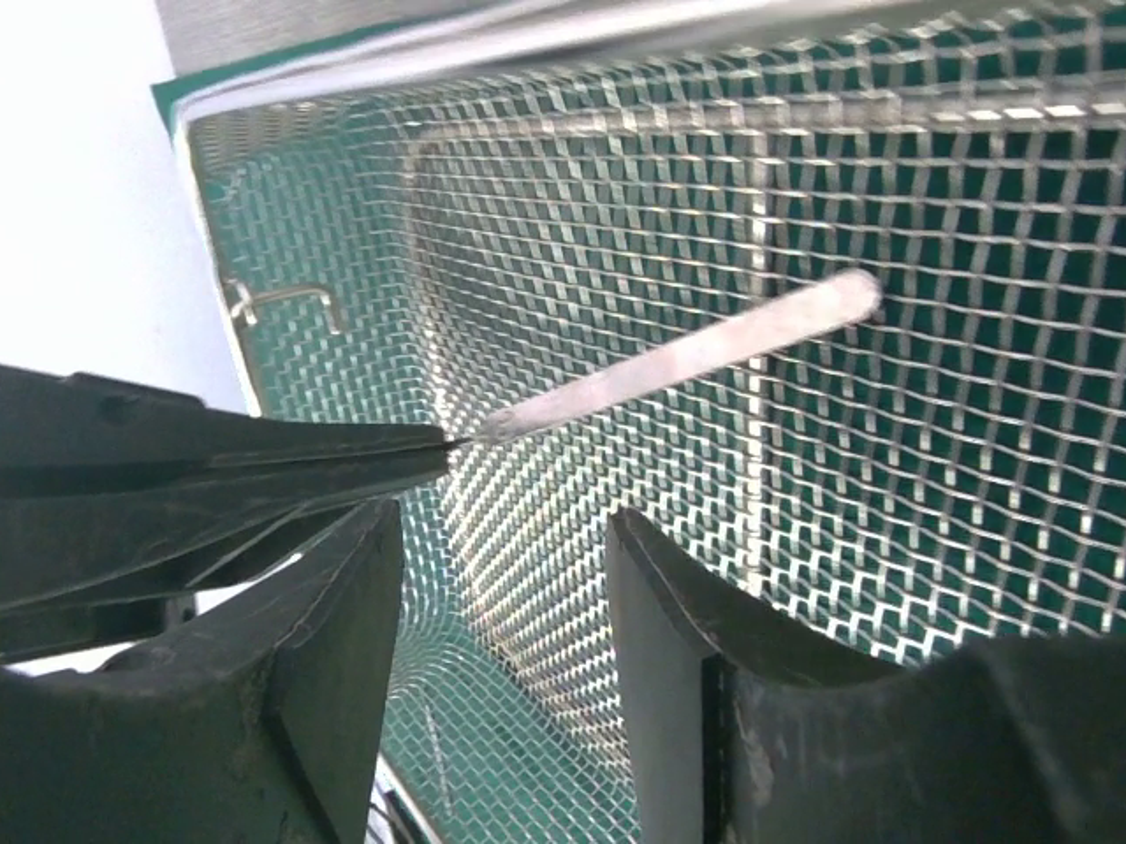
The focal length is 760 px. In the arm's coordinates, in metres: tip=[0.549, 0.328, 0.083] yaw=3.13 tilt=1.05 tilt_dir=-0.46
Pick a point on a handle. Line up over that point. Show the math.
Handle: pixel (694, 354)
Spot straight below the gripper: (706, 449)
Offset right in the picture ≈ -0.003 m
Offset up in the picture ≈ 0.024 m
Picture right, in the arm's axes = (cos(yaw), sin(yaw)) = (cos(3.13), sin(3.13)) = (-1.000, 0.012)
Picture up, in the arm's axes = (-sin(yaw), cos(yaw)) = (-0.012, -1.000)
Move = offset right * picture right + offset up * picture up = -0.003 * (-1.000, 0.012) + 0.024 * (-0.012, -1.000) = (0.003, -0.024) m
Target = tip + move = (0.549, 0.328) + (0.003, -0.024) = (0.552, 0.304) m
Length of the move = sqrt(0.003^2 + (-0.024)^2) = 0.024 m
Already lined up (within 0.02 m)? 0.024 >= 0.02, so no
